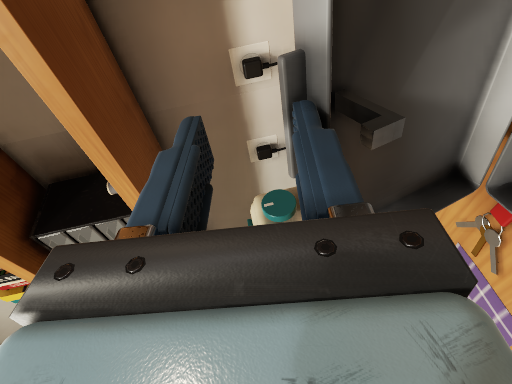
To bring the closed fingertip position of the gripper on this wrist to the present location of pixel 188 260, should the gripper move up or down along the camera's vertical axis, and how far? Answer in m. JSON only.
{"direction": "down", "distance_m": 0.046}

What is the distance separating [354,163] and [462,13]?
0.342 ft

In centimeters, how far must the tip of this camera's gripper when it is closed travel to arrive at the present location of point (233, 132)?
59.2

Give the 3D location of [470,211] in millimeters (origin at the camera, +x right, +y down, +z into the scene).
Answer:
(263, 24, 353)

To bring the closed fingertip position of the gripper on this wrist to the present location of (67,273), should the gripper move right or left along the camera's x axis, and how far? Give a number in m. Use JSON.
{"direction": "left", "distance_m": 0.041}

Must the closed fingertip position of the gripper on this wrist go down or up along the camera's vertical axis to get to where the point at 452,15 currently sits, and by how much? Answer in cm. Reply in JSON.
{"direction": "up", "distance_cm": 7.1}

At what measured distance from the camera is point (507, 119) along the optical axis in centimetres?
21.5

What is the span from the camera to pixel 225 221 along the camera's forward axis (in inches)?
40.10

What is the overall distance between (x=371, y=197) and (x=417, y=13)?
0.130m

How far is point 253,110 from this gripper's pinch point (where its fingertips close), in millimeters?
562

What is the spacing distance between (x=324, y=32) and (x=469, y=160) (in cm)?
22.0

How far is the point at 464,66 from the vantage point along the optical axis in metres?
0.195

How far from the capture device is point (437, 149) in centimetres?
23.9

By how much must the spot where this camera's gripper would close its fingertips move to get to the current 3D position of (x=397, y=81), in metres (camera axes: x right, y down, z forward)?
(0.089, -0.037, 0.025)

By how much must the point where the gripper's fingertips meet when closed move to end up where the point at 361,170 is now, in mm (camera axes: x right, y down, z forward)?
(80, 15, 59)

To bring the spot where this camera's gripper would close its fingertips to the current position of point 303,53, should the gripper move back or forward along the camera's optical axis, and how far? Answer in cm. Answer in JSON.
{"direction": "back", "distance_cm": 2.2}

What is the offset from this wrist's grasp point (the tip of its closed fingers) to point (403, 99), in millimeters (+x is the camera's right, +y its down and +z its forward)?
(99, -29, 36)

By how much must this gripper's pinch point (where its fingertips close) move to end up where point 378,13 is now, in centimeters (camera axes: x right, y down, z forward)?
(6.4, -5.8, -0.7)

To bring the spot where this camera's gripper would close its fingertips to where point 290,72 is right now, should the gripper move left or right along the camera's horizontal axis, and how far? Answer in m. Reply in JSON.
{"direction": "right", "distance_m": 0.019}

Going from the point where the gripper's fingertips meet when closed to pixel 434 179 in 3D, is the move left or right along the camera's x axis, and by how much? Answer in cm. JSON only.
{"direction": "right", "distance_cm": 16.8}
